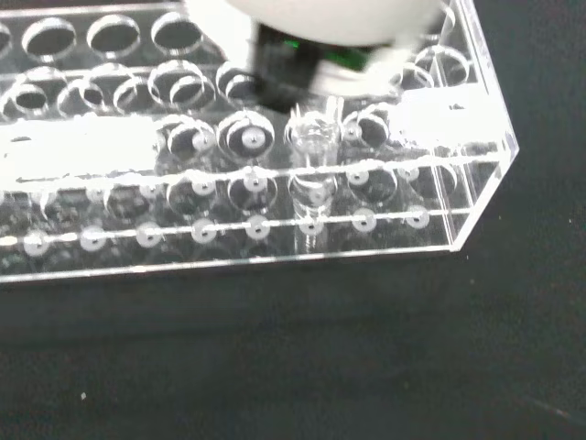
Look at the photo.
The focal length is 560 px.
distance camera the spot at pixel 315,416
Use a full sentence.
The distance from the camera to the spot at pixel 315,416 is 22.4 cm.

Locate the rack and estimate the distance from the camera (cm).
229,253, 25.8 cm

delta depth the spot at pixel 520,69 vs the spot at pixel 212,199? Use a full sentence.
Behind the spot at pixel 212,199, at a greater camera distance, sits the spot at pixel 520,69, by 4.4 cm.

